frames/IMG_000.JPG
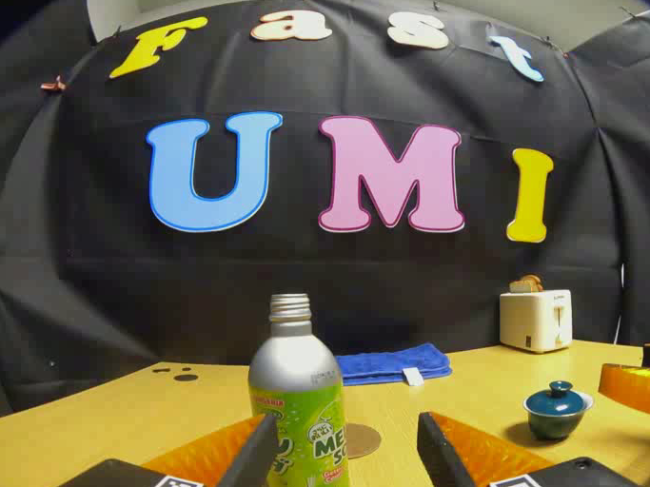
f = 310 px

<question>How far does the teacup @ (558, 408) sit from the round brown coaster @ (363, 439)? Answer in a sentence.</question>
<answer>The distance is about 21.0 cm.</answer>
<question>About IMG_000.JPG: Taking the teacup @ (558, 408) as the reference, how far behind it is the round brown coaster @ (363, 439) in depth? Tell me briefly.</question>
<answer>Around 7.9 cm deeper.</answer>
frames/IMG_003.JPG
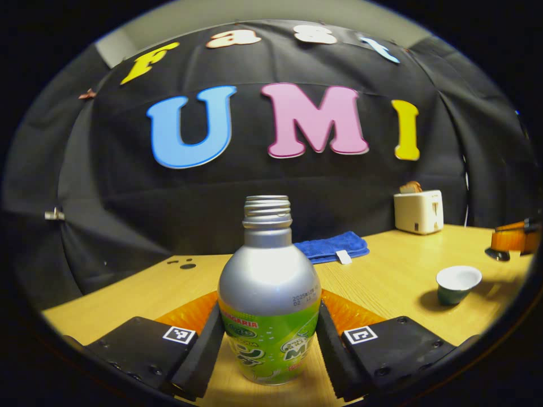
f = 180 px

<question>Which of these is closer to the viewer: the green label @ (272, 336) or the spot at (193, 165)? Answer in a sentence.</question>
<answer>The green label @ (272, 336) is nearer.</answer>
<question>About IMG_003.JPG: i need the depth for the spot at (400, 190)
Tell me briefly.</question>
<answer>Close to 58.3 cm.</answer>
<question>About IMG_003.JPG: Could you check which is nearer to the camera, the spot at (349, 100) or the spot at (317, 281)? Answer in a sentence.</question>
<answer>The spot at (317, 281) sits closer.</answer>
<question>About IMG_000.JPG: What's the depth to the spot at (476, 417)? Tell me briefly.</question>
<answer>28.3 cm.</answer>
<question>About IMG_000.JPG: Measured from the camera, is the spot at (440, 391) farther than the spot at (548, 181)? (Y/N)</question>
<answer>N</answer>
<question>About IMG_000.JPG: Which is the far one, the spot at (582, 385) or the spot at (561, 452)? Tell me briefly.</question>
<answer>the spot at (582, 385)</answer>
